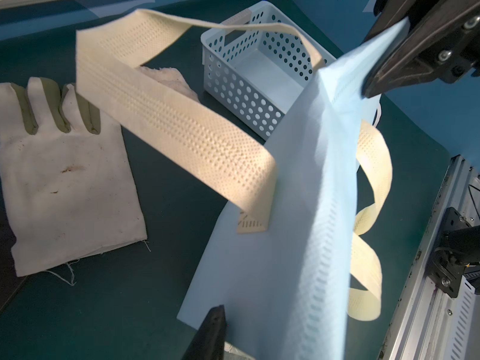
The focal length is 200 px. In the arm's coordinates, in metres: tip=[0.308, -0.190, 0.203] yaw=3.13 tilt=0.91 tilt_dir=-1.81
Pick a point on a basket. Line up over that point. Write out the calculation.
Basket: at (258, 74)
Where the gripper would land: (211, 297)
Gap right in the picture ≈ 0.062 m
Gap up in the picture ≈ 0.402 m
Picture right, in the arm's axes = (cos(yaw), sin(yaw)) = (cos(3.13), sin(3.13)) = (-1.000, 0.012)
Picture up, in the arm's axes = (-sin(yaw), cos(yaw)) = (-0.012, -1.000)
Move = gap right · picture right + gap up · picture up = 0.062 · (-1.000, 0.012) + 0.402 · (-0.012, -1.000) = (-0.067, -0.401) m
Goal = tip + move = (0.308, -0.190) + (-0.067, -0.401) = (0.241, -0.591) m
Distance to move = √((-0.067)² + (-0.401)²) = 0.407 m
Lined up to begin with (within 0.02 m)? 0.407 ≥ 0.02, so no
